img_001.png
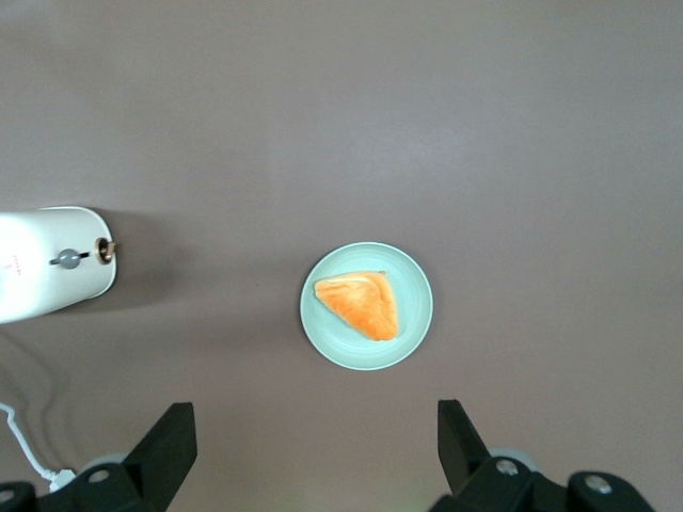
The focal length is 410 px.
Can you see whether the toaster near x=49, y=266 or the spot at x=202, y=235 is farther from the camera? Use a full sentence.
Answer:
Between the toaster near x=49, y=266 and the spot at x=202, y=235, the one lying at greater depth is the spot at x=202, y=235.
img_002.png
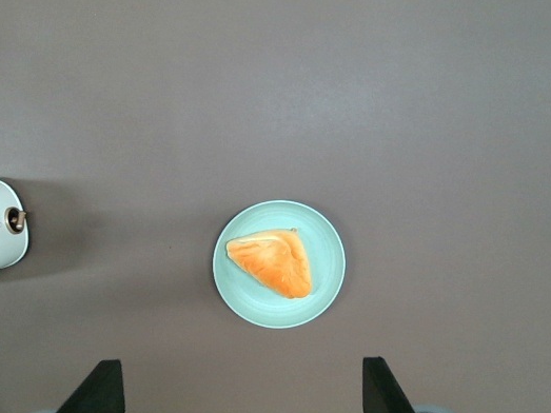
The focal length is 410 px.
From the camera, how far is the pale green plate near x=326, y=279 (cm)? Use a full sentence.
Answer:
The z-distance from the camera to the pale green plate near x=326, y=279 is 63cm.
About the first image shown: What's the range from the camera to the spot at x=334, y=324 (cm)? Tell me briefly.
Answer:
The depth of the spot at x=334, y=324 is 64cm.
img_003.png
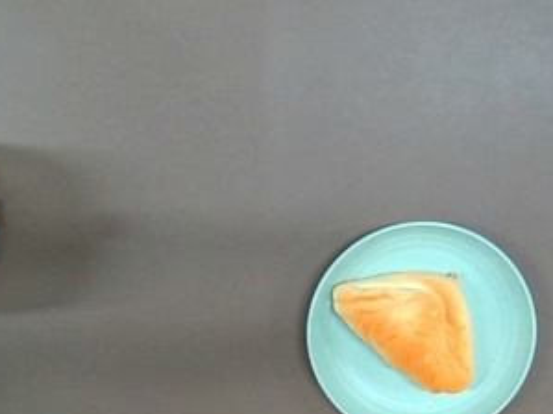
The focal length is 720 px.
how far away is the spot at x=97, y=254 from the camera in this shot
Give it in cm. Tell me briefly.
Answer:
The depth of the spot at x=97, y=254 is 65cm.
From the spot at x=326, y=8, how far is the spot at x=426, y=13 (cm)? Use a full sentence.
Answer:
The direct distance between the spot at x=326, y=8 and the spot at x=426, y=13 works out to 8cm.
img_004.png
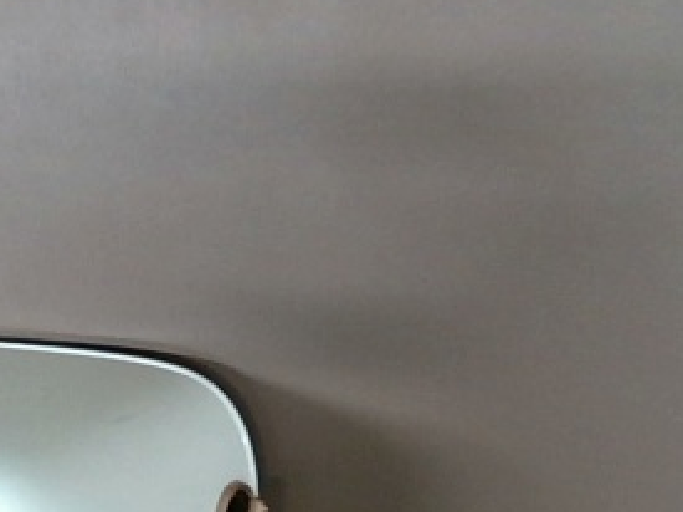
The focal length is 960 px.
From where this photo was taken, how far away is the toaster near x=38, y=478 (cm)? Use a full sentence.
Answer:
The range from the camera to the toaster near x=38, y=478 is 35cm.
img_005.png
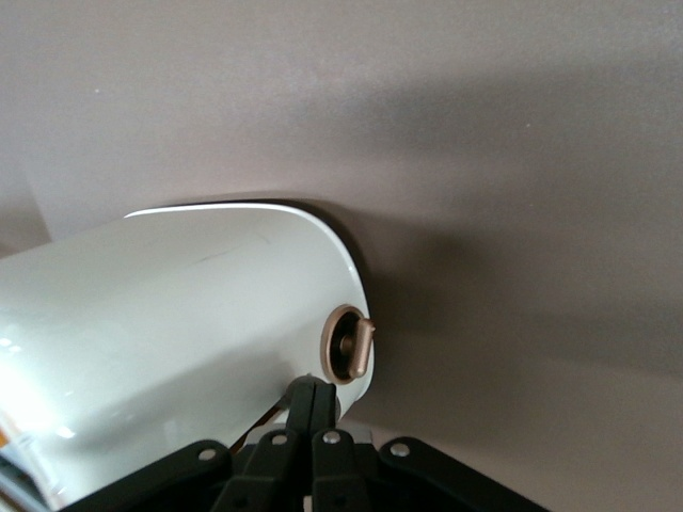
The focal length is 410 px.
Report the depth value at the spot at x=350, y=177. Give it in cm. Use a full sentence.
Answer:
In camera coordinates, the spot at x=350, y=177 has a depth of 22cm.
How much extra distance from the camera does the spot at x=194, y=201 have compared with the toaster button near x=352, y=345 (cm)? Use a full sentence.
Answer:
Behind the toaster button near x=352, y=345, at a greater camera distance, sits the spot at x=194, y=201, by 9cm.
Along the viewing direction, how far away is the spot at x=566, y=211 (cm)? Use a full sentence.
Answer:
As far as I can tell, the spot at x=566, y=211 is 17cm from the camera.
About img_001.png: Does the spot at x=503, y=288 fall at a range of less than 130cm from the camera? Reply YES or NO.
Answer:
YES
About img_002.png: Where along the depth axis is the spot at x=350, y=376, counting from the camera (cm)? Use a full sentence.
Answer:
The range from the camera to the spot at x=350, y=376 is 66cm.
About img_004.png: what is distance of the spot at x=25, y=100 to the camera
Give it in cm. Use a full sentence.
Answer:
From where the picture was taken, the spot at x=25, y=100 is about 49cm away.
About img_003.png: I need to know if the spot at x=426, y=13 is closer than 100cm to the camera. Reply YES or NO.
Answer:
YES
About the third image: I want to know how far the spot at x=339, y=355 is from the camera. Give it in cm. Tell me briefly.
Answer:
The camera depth at the spot at x=339, y=355 is 62cm.
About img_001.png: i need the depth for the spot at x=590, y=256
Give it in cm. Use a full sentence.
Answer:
The estimated depth of the spot at x=590, y=256 from the camera is 65cm.
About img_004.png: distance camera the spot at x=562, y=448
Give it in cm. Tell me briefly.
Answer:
The spot at x=562, y=448 is at a depth of 42cm.
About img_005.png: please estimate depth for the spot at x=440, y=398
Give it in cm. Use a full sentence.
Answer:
As far as I can tell, the spot at x=440, y=398 is 24cm from the camera.
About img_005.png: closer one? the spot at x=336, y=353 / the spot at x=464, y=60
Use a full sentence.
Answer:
The nearer to the camera, of the spot at x=336, y=353 and the spot at x=464, y=60, is the spot at x=464, y=60.
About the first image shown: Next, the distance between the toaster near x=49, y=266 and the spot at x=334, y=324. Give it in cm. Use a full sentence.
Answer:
The distance from the toaster near x=49, y=266 to the spot at x=334, y=324 is 38cm.
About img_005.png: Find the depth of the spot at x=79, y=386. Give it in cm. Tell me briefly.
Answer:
The spot at x=79, y=386 appears at a camera distance of 12cm.
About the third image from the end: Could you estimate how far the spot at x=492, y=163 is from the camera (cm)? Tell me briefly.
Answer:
The camera is separated from the spot at x=492, y=163 by 60cm.
